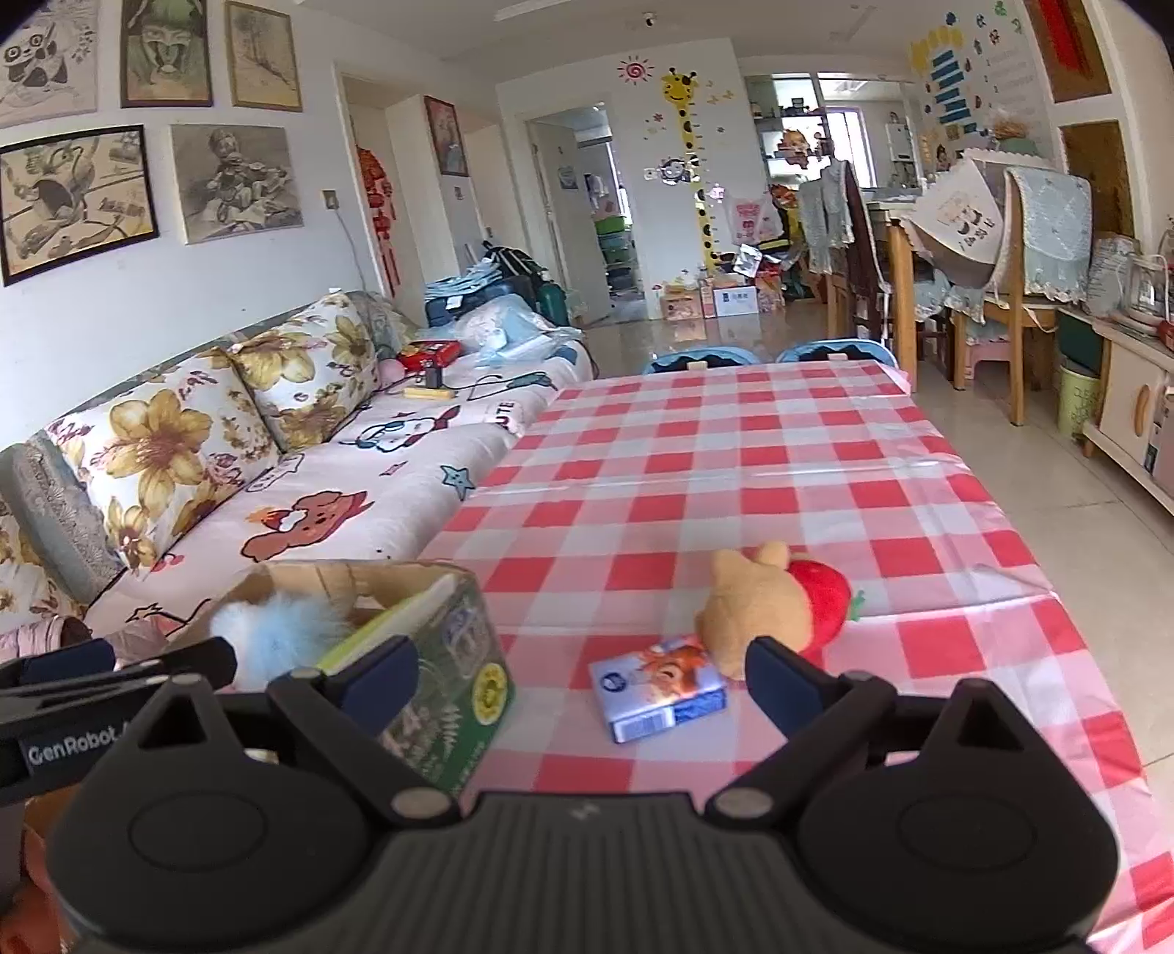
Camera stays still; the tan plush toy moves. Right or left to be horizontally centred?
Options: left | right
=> left
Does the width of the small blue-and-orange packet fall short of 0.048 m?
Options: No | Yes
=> No
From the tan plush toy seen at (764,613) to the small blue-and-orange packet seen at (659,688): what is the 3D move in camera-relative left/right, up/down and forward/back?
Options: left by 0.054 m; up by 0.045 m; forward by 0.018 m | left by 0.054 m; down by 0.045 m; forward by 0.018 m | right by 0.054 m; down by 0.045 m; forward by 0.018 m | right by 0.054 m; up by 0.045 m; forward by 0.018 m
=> left by 0.054 m; down by 0.045 m; forward by 0.018 m
